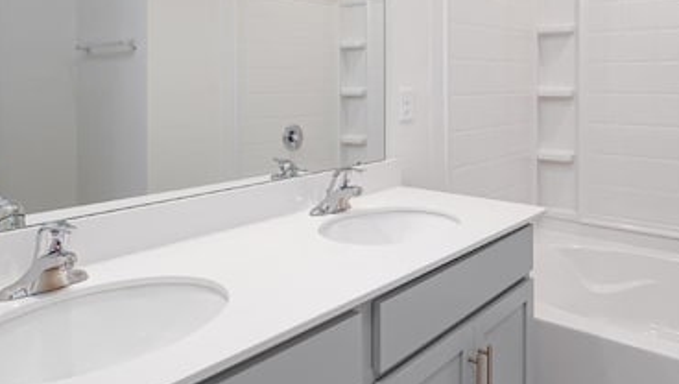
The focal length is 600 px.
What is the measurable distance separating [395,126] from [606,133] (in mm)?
1171

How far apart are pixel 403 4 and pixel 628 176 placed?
1.37 meters

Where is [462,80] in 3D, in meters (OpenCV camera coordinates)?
(0.51, -0.46, 2.44)

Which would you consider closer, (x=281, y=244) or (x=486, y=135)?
(x=281, y=244)

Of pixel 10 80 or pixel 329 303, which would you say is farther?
pixel 10 80

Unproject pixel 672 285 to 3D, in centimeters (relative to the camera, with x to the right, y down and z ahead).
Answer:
(144, 40, 247)

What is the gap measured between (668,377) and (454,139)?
1.16 meters

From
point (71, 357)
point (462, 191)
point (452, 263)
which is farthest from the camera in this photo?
point (462, 191)

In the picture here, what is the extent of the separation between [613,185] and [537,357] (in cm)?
111

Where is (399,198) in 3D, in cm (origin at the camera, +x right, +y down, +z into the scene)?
(20, 2, 198)

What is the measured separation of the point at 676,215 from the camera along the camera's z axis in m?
2.56

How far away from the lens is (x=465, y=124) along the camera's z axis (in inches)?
97.2

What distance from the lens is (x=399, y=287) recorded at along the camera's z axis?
118 centimetres

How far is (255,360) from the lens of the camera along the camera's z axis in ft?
2.88

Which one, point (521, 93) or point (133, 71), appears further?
point (521, 93)

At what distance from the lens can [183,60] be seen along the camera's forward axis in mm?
1501

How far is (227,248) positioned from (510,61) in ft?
6.10

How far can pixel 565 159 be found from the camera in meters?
2.88

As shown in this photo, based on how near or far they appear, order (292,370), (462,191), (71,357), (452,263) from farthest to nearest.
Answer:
1. (462,191)
2. (452,263)
3. (71,357)
4. (292,370)

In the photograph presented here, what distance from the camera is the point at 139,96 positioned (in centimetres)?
142

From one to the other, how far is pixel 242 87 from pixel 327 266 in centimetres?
66

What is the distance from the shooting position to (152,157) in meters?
1.46

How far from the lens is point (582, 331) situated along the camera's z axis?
6.31 ft
